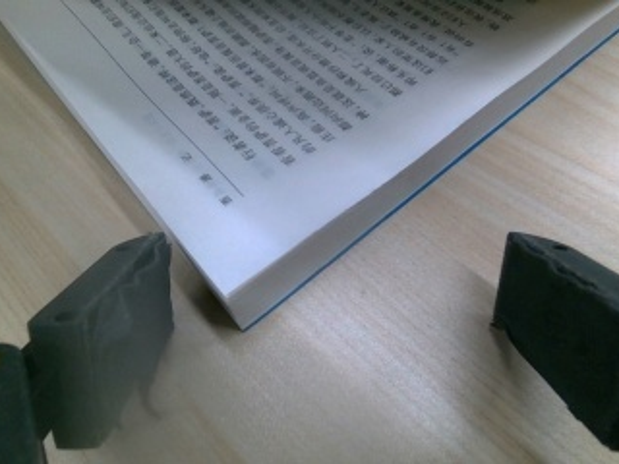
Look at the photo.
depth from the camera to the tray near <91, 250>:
Not in the image
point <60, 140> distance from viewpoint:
0.129 m
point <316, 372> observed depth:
0.097 m
